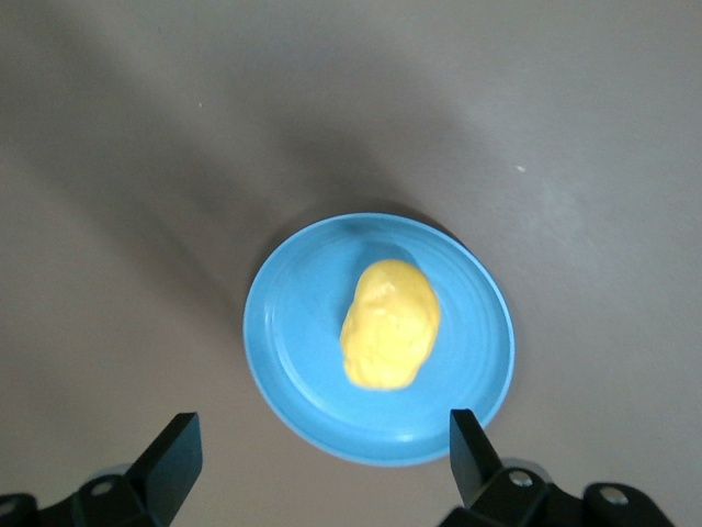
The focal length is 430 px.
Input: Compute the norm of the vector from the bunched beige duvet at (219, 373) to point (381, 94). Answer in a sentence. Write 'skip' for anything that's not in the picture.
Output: skip
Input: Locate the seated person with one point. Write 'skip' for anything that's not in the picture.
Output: skip
Input: Let me know the depth of point (168, 178). Tell me briefly.
Output: Around 33.4 cm.
Input: what depth is the potato at
Tell me briefly. Write 'skip' for anything that's not in the picture.
Output: Around 27.0 cm.
